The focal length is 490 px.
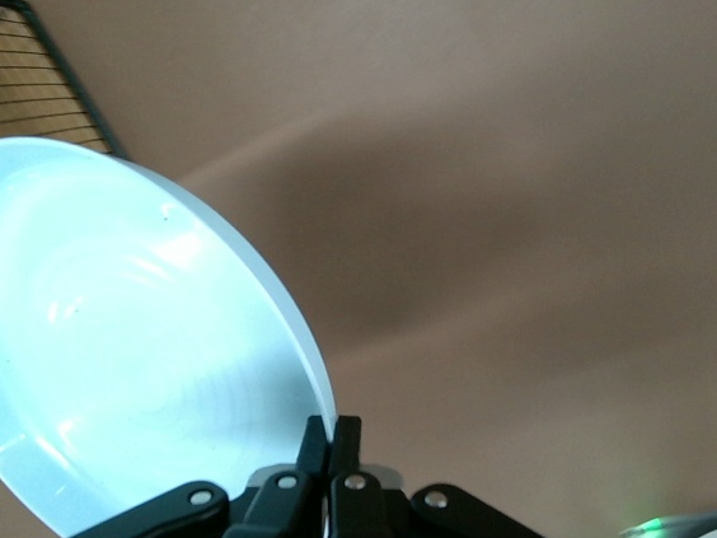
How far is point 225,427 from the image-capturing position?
0.183 m

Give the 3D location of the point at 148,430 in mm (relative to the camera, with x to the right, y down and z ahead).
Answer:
(-83, 64, 194)

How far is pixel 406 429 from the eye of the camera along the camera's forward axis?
0.529m

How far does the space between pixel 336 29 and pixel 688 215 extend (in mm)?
321

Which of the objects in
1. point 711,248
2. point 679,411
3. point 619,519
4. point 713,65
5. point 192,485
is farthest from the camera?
point 619,519

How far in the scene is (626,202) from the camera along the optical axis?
15.64 inches

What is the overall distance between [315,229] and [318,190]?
0.037 m

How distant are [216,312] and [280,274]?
0.314 metres

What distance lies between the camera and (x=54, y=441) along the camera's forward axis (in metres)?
0.205

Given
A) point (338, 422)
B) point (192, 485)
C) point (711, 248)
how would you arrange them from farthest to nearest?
point (711, 248) → point (338, 422) → point (192, 485)

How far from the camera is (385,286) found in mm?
464

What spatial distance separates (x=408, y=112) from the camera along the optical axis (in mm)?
398

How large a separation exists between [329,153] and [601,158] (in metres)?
0.222

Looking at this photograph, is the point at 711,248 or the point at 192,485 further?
the point at 711,248

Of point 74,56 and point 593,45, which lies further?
point 74,56

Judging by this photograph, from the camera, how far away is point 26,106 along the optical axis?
0.376 meters

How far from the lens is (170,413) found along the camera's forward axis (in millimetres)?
188

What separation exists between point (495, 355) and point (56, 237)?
15.65 inches

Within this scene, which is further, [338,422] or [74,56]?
[74,56]

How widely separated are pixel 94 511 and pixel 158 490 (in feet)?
0.094

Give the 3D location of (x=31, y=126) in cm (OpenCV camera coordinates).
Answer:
(-24.7, -10.7, 37.2)

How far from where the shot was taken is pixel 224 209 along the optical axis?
0.460 m

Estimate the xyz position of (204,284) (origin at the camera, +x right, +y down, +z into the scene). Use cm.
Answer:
(-5.0, 0.5, 16.2)
